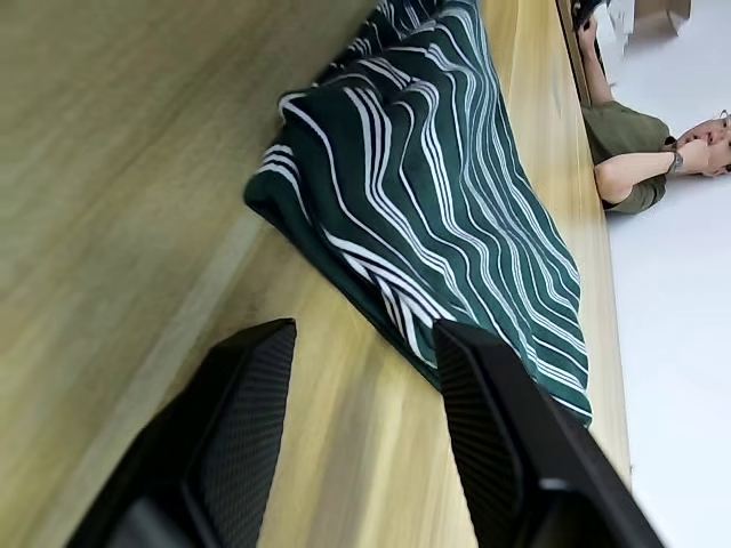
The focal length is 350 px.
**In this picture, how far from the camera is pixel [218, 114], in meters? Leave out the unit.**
0.100

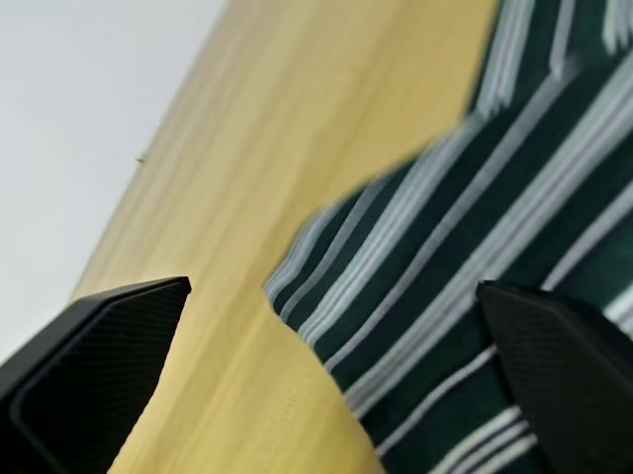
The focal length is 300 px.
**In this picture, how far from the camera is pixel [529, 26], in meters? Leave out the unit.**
0.131

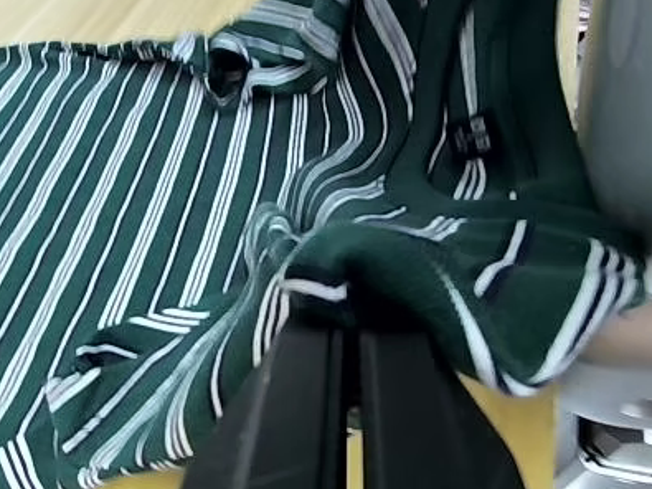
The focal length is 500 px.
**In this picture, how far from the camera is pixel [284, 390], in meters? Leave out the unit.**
0.065

